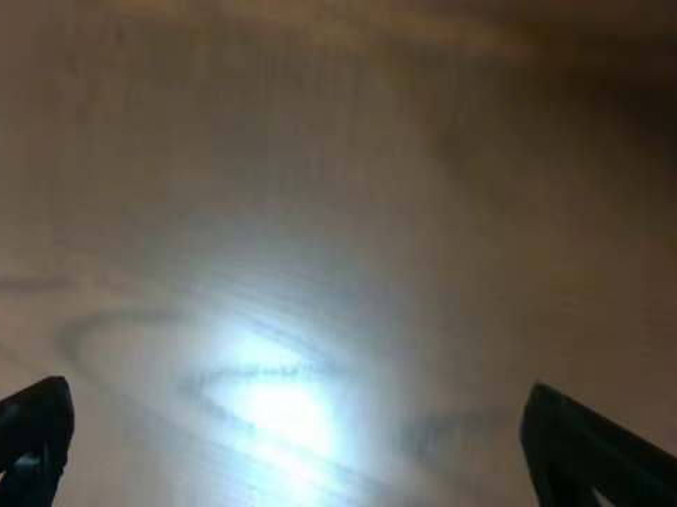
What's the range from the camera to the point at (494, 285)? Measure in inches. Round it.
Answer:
10
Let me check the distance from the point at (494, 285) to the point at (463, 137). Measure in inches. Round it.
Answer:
3
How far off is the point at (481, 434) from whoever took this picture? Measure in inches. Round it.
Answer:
10
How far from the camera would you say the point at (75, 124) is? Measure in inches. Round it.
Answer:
11
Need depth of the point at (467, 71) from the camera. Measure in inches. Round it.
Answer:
10
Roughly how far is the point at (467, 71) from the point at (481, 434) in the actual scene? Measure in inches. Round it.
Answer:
8
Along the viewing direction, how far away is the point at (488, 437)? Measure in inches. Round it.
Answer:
10
